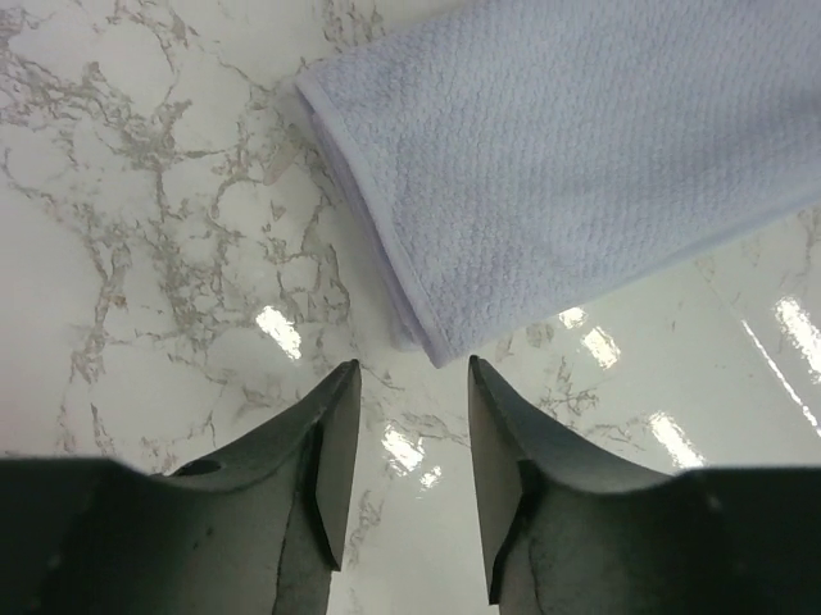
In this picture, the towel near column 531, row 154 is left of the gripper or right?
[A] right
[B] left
[A]
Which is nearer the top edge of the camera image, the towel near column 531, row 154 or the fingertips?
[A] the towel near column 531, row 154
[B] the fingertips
[A]
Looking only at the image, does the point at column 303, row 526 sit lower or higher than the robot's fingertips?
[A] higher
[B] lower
[B]
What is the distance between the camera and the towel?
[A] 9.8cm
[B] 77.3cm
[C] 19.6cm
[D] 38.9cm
[C]
